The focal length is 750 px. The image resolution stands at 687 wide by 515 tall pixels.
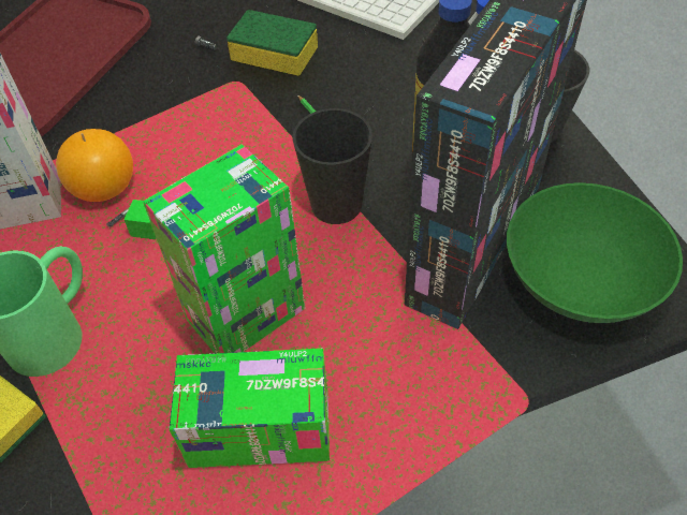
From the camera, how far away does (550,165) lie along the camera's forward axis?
85.6cm

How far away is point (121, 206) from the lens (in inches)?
33.05

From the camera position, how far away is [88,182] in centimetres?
79.4

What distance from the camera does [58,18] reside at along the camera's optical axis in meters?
1.051

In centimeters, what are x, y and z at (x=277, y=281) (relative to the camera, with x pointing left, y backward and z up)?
(6.0, -68.3, -2.2)

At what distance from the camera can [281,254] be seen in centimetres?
66.0

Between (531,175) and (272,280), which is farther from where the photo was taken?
(531,175)

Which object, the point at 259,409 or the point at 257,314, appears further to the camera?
the point at 257,314

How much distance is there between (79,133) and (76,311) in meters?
0.195

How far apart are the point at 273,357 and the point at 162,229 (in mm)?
138

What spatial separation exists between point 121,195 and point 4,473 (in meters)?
0.325

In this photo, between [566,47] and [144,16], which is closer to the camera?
[566,47]

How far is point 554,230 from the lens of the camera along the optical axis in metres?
0.781

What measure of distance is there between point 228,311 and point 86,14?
61.0 cm

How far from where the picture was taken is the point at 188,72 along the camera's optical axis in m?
0.976

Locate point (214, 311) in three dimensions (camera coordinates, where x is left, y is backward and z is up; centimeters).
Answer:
(11.1, -64.6, -4.6)

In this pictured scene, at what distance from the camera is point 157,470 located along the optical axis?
0.654 metres
